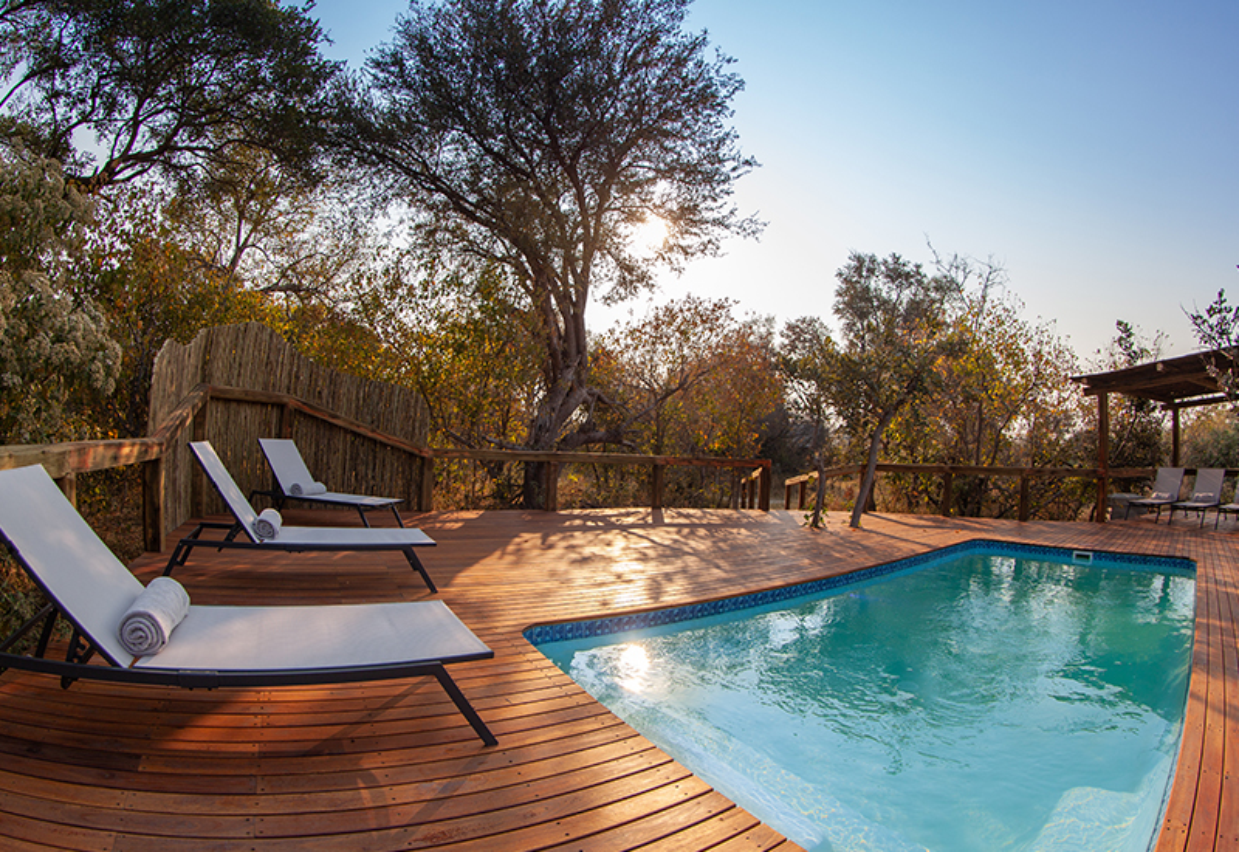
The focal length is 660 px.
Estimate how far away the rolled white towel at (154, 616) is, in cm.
207.2
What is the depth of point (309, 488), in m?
5.629
